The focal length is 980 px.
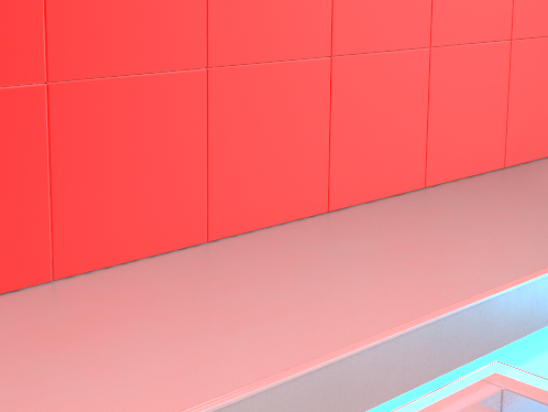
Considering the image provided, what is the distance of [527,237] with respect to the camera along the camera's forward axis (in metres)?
2.89

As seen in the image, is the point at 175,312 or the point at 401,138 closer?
the point at 175,312

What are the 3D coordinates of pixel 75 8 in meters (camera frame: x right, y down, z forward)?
(-0.48, -0.48, 2.35)

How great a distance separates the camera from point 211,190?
2.78 m

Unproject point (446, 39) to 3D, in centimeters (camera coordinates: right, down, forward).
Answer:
(61, -59, 339)

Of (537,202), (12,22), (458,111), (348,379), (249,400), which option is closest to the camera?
(249,400)

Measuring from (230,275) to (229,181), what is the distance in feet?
1.25

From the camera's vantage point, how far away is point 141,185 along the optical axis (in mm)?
2601

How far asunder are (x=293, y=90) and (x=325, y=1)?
11.6 inches

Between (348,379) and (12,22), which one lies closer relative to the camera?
(348,379)

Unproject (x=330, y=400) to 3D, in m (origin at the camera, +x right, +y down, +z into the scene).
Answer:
(0.12, 0.40, 2.04)

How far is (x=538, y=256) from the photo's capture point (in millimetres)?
2712

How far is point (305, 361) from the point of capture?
6.59ft

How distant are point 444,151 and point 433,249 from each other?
0.83m

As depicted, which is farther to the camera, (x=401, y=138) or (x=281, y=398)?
(x=401, y=138)

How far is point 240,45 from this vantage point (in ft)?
9.00

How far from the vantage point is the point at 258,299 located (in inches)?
93.0

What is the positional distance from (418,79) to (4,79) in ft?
5.11

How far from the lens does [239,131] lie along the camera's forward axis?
9.20 ft

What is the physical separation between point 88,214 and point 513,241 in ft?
4.00

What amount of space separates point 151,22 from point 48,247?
0.63m

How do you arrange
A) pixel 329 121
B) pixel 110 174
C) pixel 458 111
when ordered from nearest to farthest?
pixel 110 174 → pixel 329 121 → pixel 458 111

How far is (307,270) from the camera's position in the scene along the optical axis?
8.44 feet
